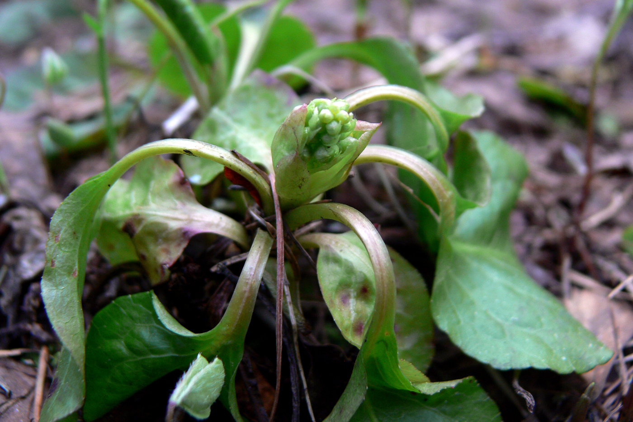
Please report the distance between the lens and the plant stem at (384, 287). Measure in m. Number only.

0.10

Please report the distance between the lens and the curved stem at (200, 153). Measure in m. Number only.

0.11

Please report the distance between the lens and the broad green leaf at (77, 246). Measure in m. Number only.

0.11

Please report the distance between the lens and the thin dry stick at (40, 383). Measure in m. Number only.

0.12

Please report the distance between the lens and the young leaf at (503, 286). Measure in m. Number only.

0.14

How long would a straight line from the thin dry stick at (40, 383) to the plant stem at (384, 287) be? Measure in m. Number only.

0.09

